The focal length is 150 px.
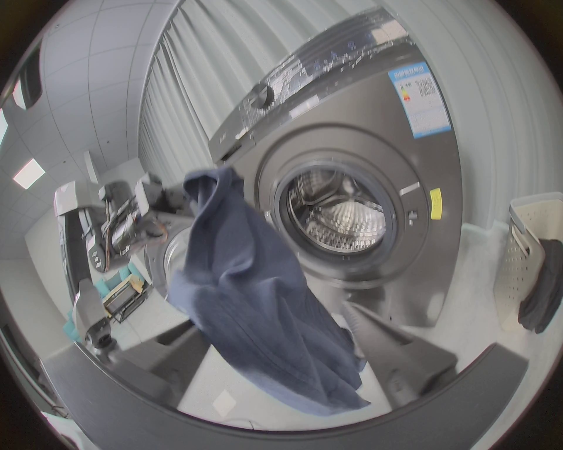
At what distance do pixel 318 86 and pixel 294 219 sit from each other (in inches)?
15.03

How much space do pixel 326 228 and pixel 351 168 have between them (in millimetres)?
407

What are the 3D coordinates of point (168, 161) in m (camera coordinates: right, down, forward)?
(-1.684, -0.933, 1.829)

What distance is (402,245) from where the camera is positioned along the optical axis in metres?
0.28

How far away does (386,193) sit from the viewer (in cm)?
24.5

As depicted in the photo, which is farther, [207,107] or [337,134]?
[207,107]

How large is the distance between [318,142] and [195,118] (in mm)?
1414

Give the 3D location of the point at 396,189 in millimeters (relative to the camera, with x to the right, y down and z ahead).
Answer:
(209, -64, 234)

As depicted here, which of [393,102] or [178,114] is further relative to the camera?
[178,114]

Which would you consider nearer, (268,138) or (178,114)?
(268,138)

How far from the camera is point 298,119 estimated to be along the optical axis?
0.26 meters

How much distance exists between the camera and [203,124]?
106.7cm

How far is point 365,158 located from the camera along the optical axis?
240 mm

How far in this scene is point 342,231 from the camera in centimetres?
61.6

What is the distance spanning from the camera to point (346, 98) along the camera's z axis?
0.19 metres

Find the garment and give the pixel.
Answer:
[258,292]

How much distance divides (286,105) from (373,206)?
0.49m

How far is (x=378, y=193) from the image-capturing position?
254 mm
